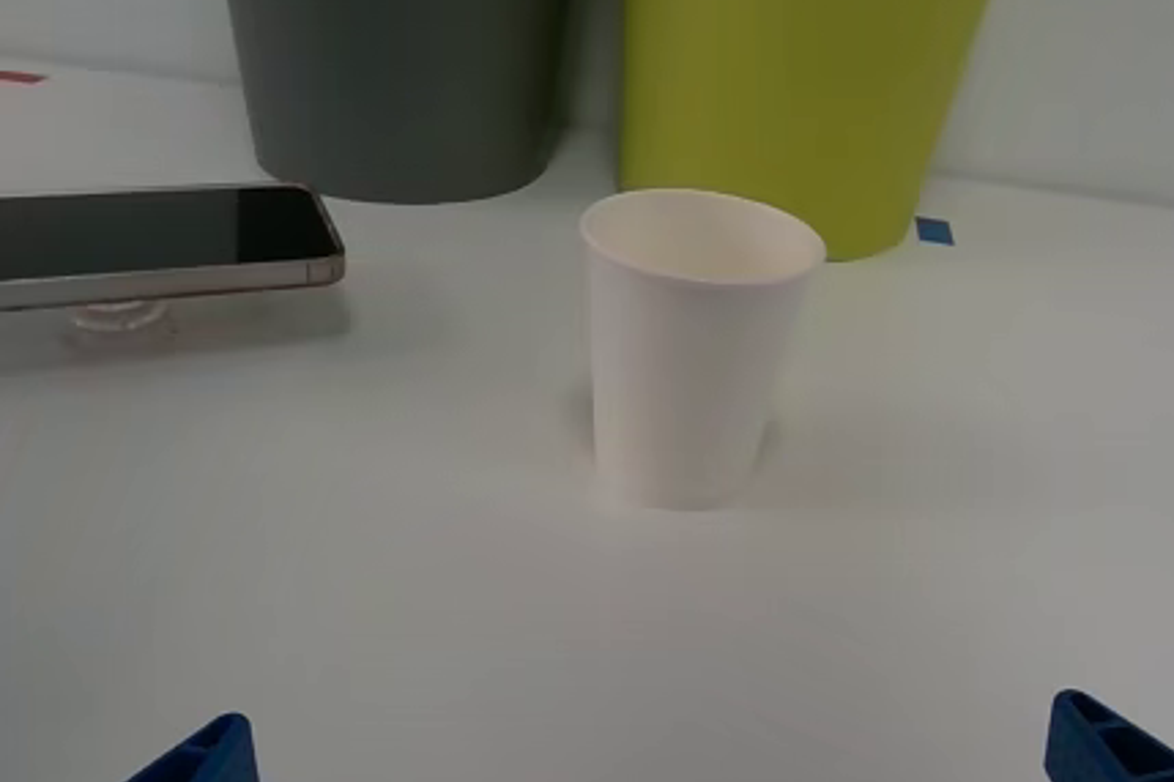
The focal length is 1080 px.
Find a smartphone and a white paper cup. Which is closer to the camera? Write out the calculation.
Smartphone: pixel (80, 247), depth ≈ 36.5 cm
White paper cup: pixel (690, 321), depth ≈ 29.0 cm
Compare the depths: 29.0 < 36.5
Closer to the camera: white paper cup
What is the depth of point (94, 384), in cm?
36.5
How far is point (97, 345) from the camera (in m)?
0.386
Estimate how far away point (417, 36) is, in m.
0.490
